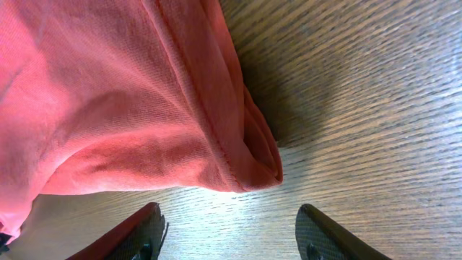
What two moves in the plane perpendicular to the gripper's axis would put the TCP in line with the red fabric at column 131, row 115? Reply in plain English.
To line the gripper up with the red fabric at column 131, row 115 in its own frame, it should move 4.4 cm to the left and 3.3 cm up.
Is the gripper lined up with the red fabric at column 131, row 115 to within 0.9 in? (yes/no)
No.
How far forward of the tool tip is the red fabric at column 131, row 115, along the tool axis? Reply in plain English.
The gripper's remaining advance to be level with the red fabric at column 131, row 115 is 2.6 cm.
